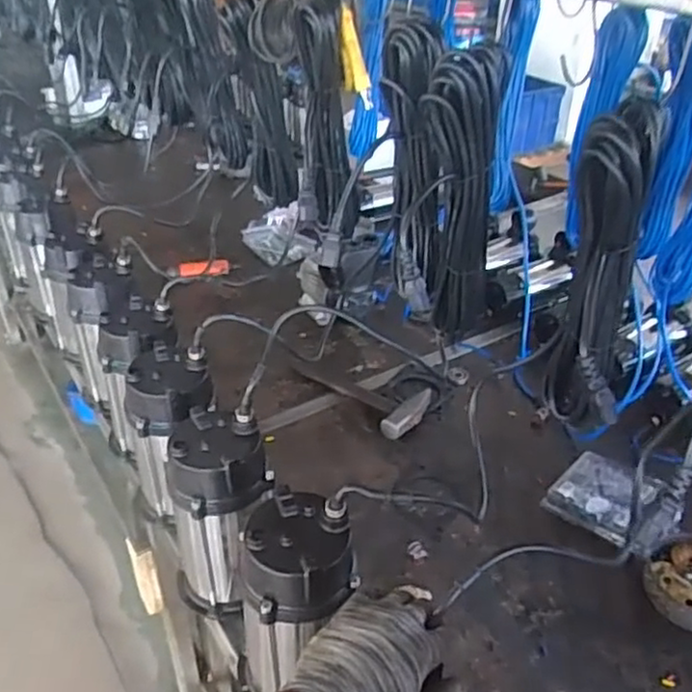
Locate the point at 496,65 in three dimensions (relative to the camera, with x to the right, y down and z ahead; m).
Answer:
(0.152, -0.284, 0.690)

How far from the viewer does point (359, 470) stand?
1.153 metres

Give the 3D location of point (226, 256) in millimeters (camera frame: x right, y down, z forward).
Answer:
(-303, -227, 1743)

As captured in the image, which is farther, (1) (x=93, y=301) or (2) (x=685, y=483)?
(1) (x=93, y=301)

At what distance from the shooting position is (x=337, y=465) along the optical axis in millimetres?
1161

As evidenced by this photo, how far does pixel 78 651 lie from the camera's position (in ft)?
5.576

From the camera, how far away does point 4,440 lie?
232.0 cm

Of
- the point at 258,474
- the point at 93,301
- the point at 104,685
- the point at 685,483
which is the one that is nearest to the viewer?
the point at 685,483

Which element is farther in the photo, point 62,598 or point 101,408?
point 62,598

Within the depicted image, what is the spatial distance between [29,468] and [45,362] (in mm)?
407

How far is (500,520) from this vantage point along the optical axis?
3.397 feet

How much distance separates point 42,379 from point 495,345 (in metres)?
1.829

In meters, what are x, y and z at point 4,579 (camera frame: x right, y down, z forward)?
(-0.873, 0.597, 1.747)

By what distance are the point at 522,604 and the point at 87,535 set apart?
157.3 cm

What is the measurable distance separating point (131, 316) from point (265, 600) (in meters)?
0.531

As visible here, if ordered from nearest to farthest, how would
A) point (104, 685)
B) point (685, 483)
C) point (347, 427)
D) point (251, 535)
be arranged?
point (685, 483) < point (251, 535) < point (347, 427) < point (104, 685)

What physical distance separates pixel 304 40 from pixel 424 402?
638 mm

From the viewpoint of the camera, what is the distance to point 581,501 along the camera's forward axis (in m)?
1.072

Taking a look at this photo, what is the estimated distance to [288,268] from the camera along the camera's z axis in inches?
65.96

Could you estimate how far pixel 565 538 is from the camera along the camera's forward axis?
3.555 ft

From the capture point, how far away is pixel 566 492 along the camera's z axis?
3.586 ft

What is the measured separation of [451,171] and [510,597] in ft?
1.941

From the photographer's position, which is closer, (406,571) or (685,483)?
(685,483)
